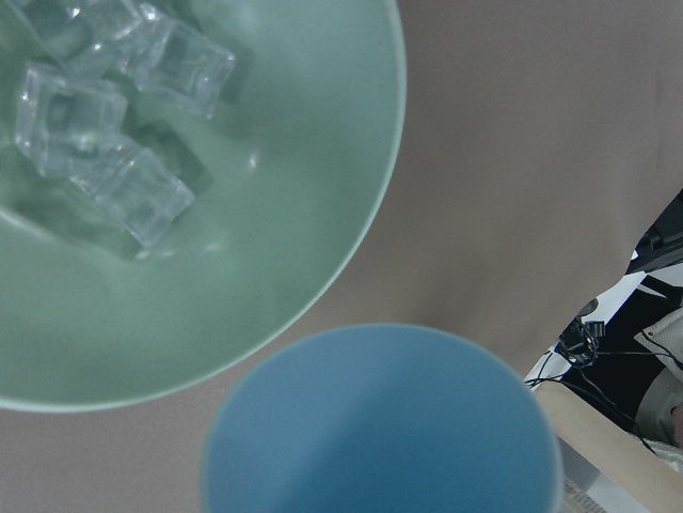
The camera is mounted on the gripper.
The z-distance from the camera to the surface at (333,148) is 6.4 in.
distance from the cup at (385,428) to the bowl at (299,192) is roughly 3.2 in
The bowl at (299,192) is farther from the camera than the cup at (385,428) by 1.0 in.
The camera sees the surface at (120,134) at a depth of 5.9 in.
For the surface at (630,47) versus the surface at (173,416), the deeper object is the surface at (630,47).
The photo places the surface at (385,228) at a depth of 10.5 in.
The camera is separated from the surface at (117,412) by 8.5 in.
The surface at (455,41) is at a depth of 8.8 in.
